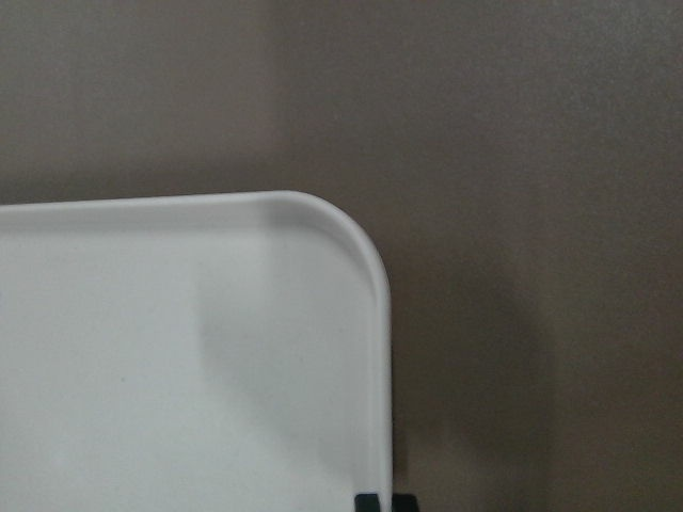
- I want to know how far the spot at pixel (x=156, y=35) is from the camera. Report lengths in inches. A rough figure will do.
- 8 inches
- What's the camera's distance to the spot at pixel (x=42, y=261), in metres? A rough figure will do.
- 0.23 metres
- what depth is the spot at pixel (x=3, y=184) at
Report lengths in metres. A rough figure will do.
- 0.25 metres
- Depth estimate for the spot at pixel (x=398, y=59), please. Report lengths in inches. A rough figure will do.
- 7 inches
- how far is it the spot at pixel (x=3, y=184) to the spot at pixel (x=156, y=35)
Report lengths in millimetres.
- 115 millimetres
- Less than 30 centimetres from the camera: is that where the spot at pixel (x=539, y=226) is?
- yes
